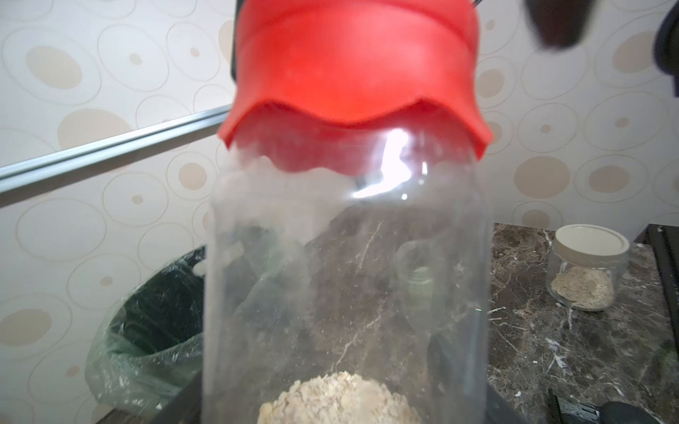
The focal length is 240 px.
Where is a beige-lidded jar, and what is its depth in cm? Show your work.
Pixel: (586, 267)
Edge pixels: (575, 308), (597, 225)
Size in pixels = √((597 − 575)² + (308 − 225)²) = 86 px
True size ≈ 13.2 cm
Depth = focal length × true size ÷ size in pixels = 240 × 13.2 ÷ 86 = 36.8 cm
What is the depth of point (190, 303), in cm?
36.7
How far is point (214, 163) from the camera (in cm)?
58.3
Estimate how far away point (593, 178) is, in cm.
52.7
